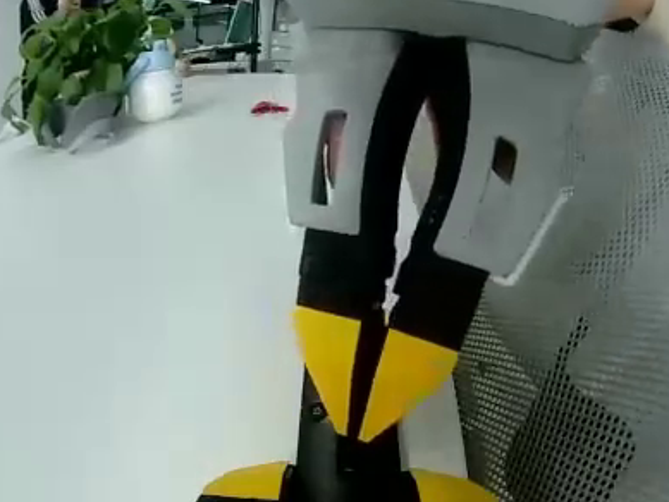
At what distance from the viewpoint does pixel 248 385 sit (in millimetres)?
154

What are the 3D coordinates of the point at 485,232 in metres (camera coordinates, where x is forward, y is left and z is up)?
(0.085, -0.038, 0.005)

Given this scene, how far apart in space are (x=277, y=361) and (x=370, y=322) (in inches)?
3.26

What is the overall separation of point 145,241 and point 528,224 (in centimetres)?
25.6

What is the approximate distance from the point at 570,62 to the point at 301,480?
0.142 meters

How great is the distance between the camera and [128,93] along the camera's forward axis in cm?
54.9

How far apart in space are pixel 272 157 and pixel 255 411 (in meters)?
0.335

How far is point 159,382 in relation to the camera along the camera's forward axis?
14.9cm

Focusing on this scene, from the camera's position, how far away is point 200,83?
1118mm

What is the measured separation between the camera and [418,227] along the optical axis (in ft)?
0.314

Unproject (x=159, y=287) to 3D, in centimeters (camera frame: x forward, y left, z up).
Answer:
(20.7, 10.9, -2.1)

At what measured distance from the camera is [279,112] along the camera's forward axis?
0.648 metres

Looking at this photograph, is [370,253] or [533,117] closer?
[533,117]

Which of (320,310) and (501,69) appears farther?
(320,310)

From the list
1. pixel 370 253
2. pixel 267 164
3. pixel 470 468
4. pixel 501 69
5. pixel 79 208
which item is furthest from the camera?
pixel 267 164

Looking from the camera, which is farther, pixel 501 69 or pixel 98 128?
pixel 98 128

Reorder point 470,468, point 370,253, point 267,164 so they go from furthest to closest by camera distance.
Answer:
point 267,164 → point 470,468 → point 370,253

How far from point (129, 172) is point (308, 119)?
0.363 meters

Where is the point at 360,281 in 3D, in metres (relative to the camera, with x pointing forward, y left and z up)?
(0.101, -0.007, -0.008)

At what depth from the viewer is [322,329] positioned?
0.347ft

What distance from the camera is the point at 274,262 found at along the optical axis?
239 millimetres

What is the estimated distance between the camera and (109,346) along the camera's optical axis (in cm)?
16.3

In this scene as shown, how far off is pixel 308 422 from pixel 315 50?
0.419ft
